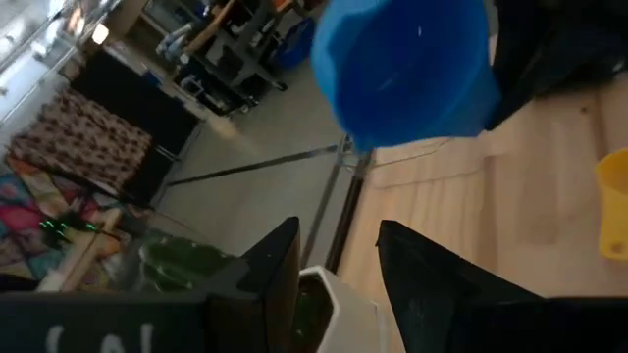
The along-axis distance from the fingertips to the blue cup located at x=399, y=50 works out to 8.2 centimeters.
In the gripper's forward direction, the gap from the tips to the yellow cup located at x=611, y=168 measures 25.4 centimeters.
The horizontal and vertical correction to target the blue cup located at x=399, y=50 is 3.3 centimeters right and 6.3 centimeters up.
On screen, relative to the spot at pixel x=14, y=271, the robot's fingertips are higher.
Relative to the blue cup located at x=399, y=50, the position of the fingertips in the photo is lower.
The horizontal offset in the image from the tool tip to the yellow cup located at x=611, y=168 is 33.4 centimeters right.
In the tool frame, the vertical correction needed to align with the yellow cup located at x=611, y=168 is 5.7 centimeters down.
